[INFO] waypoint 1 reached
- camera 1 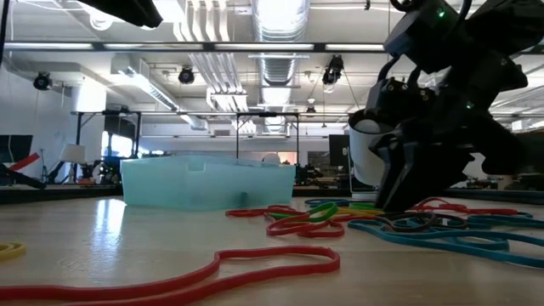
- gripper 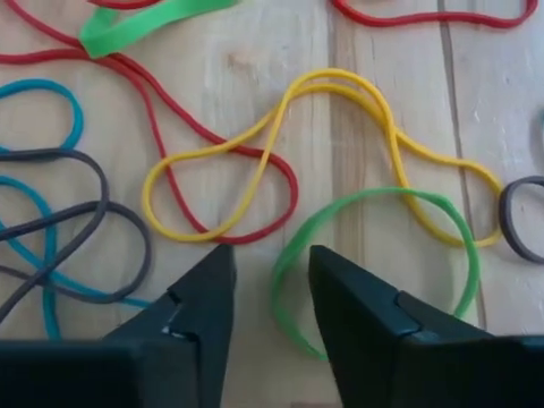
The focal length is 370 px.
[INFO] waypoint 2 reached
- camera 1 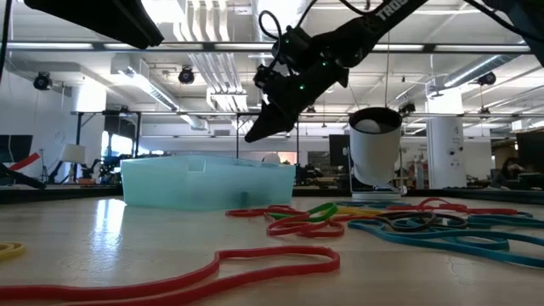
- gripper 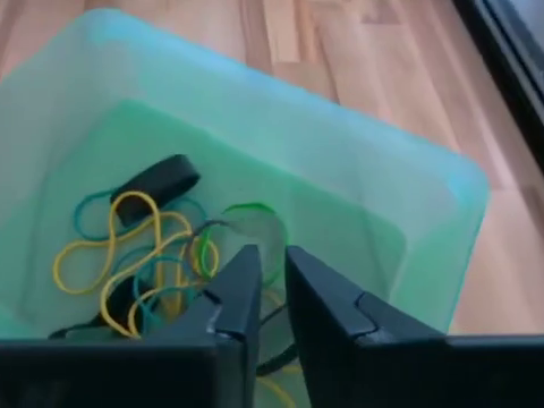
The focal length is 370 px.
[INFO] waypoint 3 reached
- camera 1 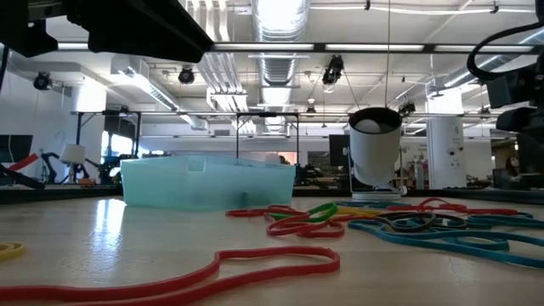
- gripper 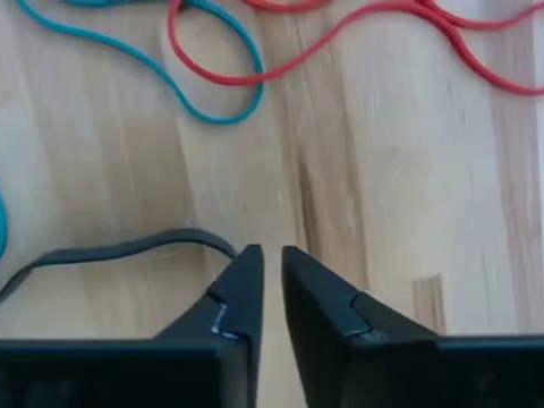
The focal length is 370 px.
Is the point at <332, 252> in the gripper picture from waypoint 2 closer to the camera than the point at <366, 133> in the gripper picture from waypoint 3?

No.

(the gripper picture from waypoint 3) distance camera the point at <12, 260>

Approx. 117 mm.

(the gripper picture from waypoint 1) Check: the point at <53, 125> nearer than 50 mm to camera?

No.

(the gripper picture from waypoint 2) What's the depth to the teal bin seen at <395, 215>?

Approx. 250 mm.

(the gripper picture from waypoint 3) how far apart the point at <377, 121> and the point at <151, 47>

Approx. 79 mm.

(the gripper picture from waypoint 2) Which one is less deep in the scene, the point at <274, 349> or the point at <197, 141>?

The point at <274, 349>.

